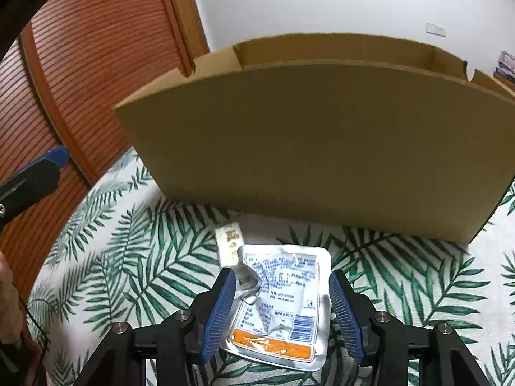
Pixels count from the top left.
### A curtain is raised over the photo from its bottom edge. Which of the small beige packet seen at column 230, row 243 or the silver snack pouch gets covered first?
the silver snack pouch

### If you slide a sheet of paper down over the printed photo from its top edge, which of the small beige packet seen at column 230, row 243 or the silver snack pouch gets hidden first?
the small beige packet

